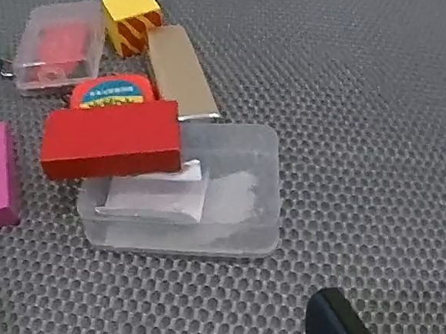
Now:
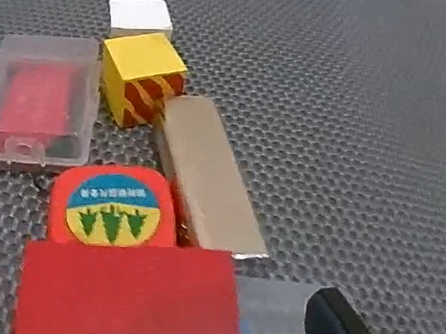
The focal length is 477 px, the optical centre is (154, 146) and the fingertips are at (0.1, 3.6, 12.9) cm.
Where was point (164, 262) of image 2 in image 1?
[134, 110]
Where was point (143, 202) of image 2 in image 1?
[131, 93]
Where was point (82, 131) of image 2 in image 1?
[91, 57]
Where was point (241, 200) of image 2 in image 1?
[201, 84]
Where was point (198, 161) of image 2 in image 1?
[170, 65]
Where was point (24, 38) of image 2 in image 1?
[48, 7]
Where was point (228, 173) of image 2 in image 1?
[193, 69]
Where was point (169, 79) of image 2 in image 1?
[148, 16]
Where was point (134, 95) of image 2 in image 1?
[126, 31]
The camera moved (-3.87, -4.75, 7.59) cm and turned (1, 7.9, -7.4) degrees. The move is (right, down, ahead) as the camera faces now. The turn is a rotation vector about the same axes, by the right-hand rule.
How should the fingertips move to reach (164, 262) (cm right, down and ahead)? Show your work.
Same point in image 1: (134, 110)
Lens distortion: small
Corrected for the turn = (134, 110) rotated by (-1, -7.9, 7.4) degrees = (72, 111)
Parallax in y = 111 − 262 = -151 px
Pixels from centre = 111 − 146 = -35 px
Depth = (focal length × move down − pixels from centre × move ahead) / parallax = (477 × (-4.75) − (-35) × 7.59) / (-151) = (-2265.75 − (-265.65)) / (-151) = -2000.1 / (-151) = 13.2 cm
Right of the camera = (x − centre x) × depth / focal length = (164 − 154) × 13.2 / 477 = 0.3 cm
Down from the camera = (y − centre y) × depth / focal length = (262 − 146) × 13.2 / 477 = 3.2 cm
From the fingertips = (right, down, depth) − fingertips = (0.3, 3.2, 13.2) − (0.1, 3.6, 12.9) = (0.2, -0.4, 0.3) cm
Between the fingers? yes
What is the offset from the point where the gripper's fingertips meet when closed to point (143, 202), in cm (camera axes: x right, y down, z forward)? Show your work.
Same point in image 1: (131, 93)
Lens distortion: small
Corrected for the turn = (131, 93) rotated by (-1, -7.9, 7.4) degrees = (71, 94)
Parallax in y = 94 − 202 = -108 px
Pixels from centre = 94 − 146 = -52 px
Depth = (focal length × move down − pixels from centre × move ahead) / parallax = (477 × (-4.75) − (-52) × 7.59) / (-108) = (-2265.75 − (-394.68)) / (-108) = -1871.07 / (-108) = 17.3 cm
Right of the camera = (x − centre x) × depth / focal length = (143 − 154) × 17.3 / 477 = -0.4 cm
Down from the camera = (y − centre y) × depth / focal length = (202 − 146) × 17.3 / 477 = 2.0 cm
From the fingertips = (right, down, depth) − fingertips = (-0.4, 2.0, 17.3) − (0.1, 3.6, 12.9) = (-0.5, -1.6, 4.4) cm
Between the fingers? no
